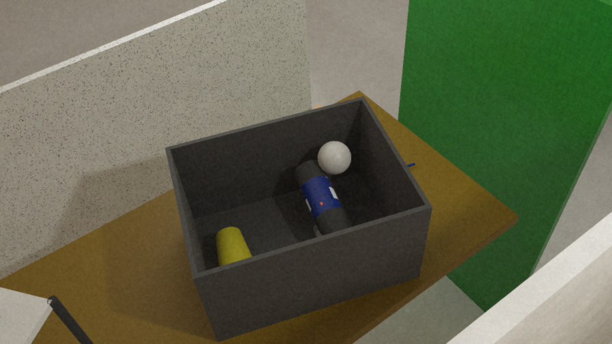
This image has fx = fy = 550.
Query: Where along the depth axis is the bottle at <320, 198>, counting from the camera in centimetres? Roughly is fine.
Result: 106 cm or so.
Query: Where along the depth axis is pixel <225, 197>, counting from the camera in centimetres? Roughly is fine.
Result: 117 cm or so.
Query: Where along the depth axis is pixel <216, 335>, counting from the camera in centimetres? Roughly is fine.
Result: 98 cm or so.
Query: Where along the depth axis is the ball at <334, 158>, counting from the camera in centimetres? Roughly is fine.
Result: 106 cm or so.
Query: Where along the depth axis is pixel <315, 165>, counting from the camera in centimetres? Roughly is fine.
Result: 110 cm or so.
